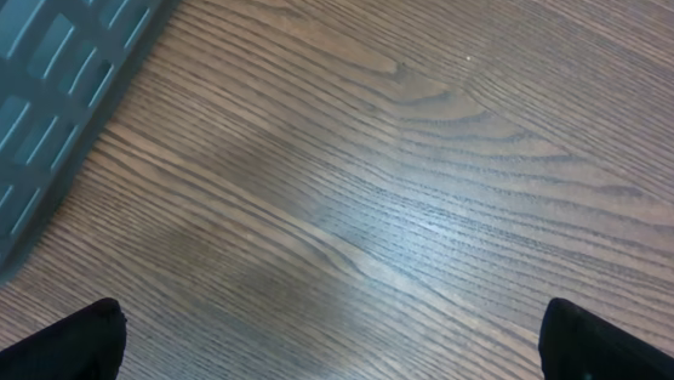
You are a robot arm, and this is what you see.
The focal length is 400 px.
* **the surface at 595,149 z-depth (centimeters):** 27.2
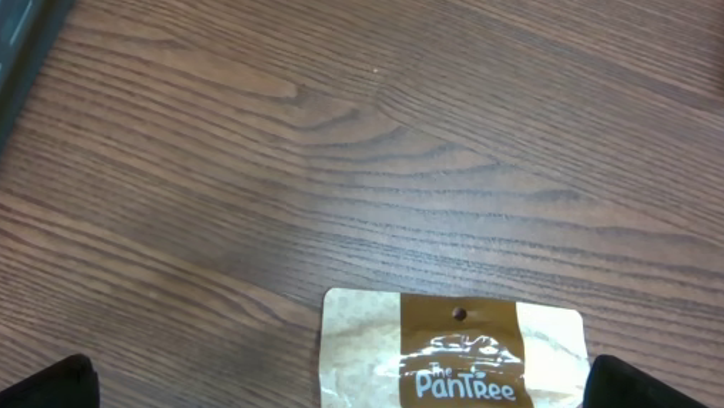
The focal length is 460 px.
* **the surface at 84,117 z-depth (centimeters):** 26.5
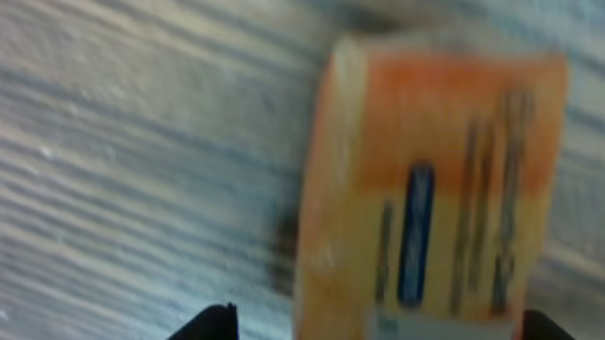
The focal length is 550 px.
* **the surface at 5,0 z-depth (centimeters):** 11.3
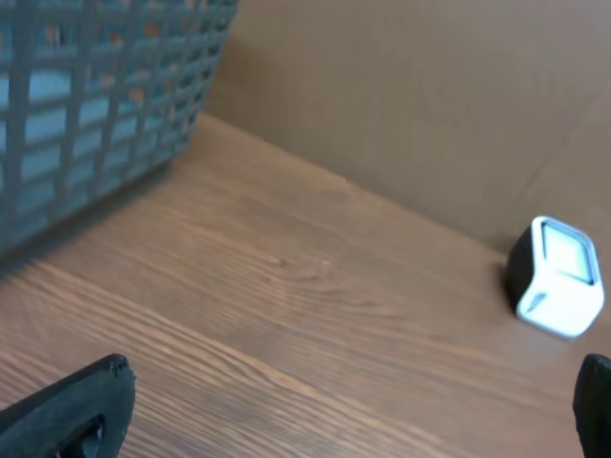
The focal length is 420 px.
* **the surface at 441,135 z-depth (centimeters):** 56.9
